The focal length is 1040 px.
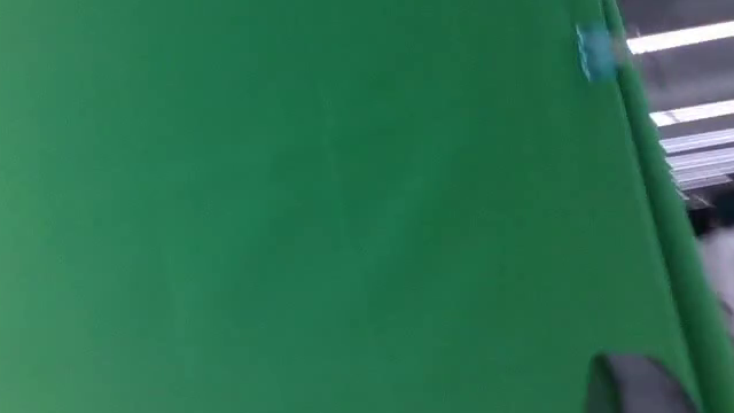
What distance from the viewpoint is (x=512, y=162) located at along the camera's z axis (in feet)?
1.15

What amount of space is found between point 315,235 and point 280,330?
0.115 ft

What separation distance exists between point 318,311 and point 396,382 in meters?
0.04

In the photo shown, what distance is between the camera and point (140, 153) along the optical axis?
36.9cm

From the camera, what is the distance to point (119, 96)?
14.56 inches

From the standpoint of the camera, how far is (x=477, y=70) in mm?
354

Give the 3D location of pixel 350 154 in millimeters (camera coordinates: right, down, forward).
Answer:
(-6, -18, 359)

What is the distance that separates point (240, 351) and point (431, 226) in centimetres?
7.9

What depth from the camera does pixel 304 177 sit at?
1.183 ft

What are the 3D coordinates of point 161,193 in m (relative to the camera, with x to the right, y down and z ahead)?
(-0.073, -0.005, 0.367)

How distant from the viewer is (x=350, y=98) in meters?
0.36

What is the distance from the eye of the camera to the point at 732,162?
4347 millimetres

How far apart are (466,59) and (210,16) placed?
0.302 feet

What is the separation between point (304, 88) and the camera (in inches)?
14.23

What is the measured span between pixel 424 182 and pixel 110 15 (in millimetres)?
128

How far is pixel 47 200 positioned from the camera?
373 millimetres

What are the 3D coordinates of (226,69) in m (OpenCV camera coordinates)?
(-0.050, -0.049, 0.365)

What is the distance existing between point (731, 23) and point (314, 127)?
4.12 m
